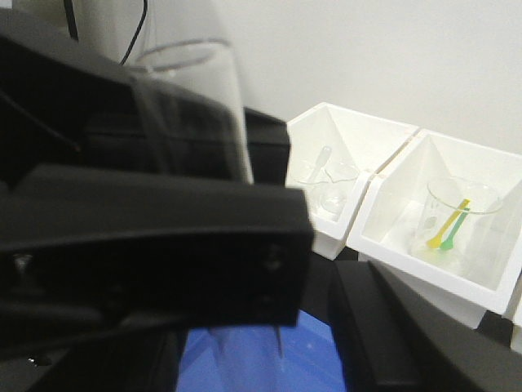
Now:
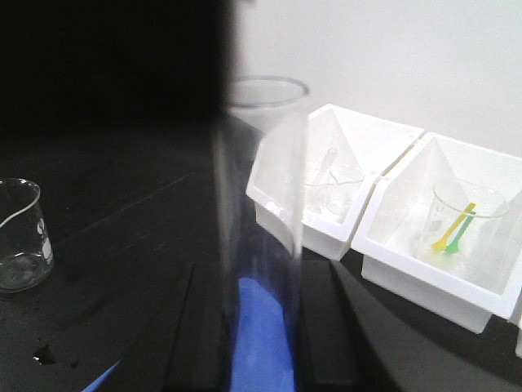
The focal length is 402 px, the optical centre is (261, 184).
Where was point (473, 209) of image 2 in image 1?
[467, 205]
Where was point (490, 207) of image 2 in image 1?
[484, 203]
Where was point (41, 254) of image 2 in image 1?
hidden
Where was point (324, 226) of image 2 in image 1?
[319, 224]
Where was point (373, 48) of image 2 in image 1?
[367, 46]
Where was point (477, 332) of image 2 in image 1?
[472, 328]
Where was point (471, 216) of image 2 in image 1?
[465, 213]
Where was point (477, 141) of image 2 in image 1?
[471, 138]
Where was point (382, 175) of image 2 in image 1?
[376, 172]
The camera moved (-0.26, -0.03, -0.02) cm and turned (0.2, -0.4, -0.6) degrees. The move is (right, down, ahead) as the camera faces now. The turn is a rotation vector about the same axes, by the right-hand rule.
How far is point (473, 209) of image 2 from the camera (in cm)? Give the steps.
In image 1: (467, 205)
Lens distortion: small
Without the rotation = (467, 205) rotated by (-0.2, 0.4, 0.6) degrees = (470, 209)
Parallax in x = 470 - 473 = -3 px, too small to triangulate
Depth by eye ~ 53.1 cm
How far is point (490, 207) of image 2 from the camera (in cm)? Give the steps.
In image 1: (484, 203)
Lens distortion: small
Without the rotation = (484, 203) rotated by (-0.2, 0.4, 0.6) degrees = (488, 207)
Parallax in x = 488 - 490 = -2 px, too small to triangulate
Depth by eye ~ 54.8 cm
